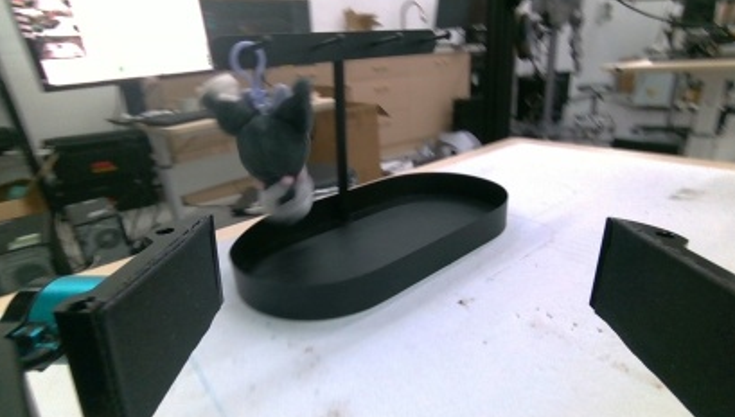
Question: What is the depth value of the crossbar at x=345, y=44 (metres)? No need to be exact.
Answer: about 0.34 m

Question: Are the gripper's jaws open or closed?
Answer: The gripper is open, with a wide gap between its two jaws.

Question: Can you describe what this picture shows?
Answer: A grey plush keychain hangs from a black stand with an oval tray base on a white table, seen between two black gripper jaws in a cluttered room.

Question: how far pixel x=416, y=187 from the small grey plush keychain at x=272, y=144
(Unit: metres) No need to be exact.
Answer: about 0.22 m

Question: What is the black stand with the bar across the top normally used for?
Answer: It is normally used for hanging small items such as keys or jewellery.

Question: Please tell me the depth of the black oval tray at x=453, y=238 as seen from the camera. (Unit: metres) No need to be exact.
Answer: about 0.33 m

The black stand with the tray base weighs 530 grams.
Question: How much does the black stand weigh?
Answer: 530 grams

